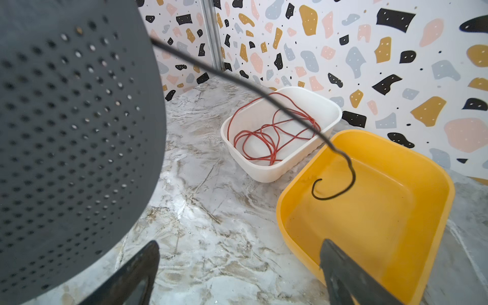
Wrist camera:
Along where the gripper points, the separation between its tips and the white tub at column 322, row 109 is 0.33 m.
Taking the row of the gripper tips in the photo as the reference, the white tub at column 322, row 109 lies above it.
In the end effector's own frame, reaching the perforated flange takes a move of 0.06 m to the left, 0.07 m up and 0.01 m forward.
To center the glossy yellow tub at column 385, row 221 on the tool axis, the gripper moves 0.23 m to the right and 0.13 m down.
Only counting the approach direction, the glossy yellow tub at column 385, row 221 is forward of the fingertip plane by 0.13 m.
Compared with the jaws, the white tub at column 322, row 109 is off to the right.
